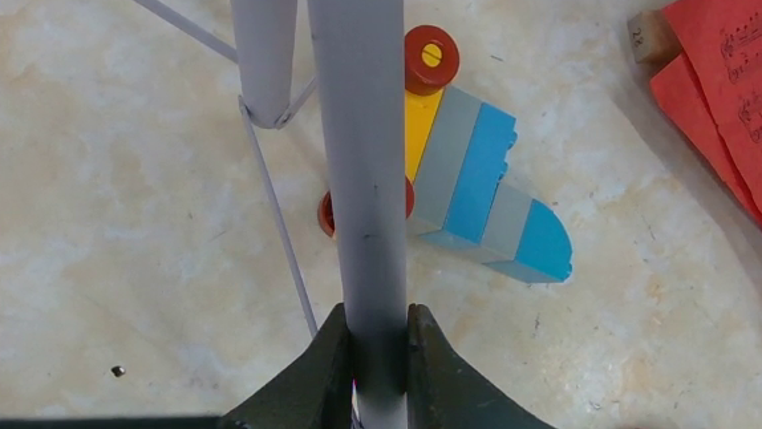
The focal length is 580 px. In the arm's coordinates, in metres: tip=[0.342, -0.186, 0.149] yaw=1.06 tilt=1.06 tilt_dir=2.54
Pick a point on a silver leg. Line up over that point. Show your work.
Silver leg: pixel (268, 5)
Spot straight below the gripper: (382, 320)
Gap right in the image ≈ -0.033 m
Gap up in the image ≈ 0.089 m
Image right, in the arm's axes = (cos(yaw), sin(yaw)) = (cos(1.06), sin(1.06)) = (0.489, 0.872)
Image up, in the arm's axes = (-sin(yaw), cos(yaw)) = (-0.872, 0.489)
Move = gap right · image right + gap up · image up = -0.033 · (0.489, 0.872) + 0.089 · (-0.872, 0.489) = (-0.094, 0.015) m
Goal = tip + move = (0.342, -0.186) + (-0.094, 0.015) = (0.248, -0.171) m
Distance to move = √((-0.094)² + 0.015²) = 0.095 m
Already lined up (within 0.02 m)? 0.095 ≥ 0.02, so no
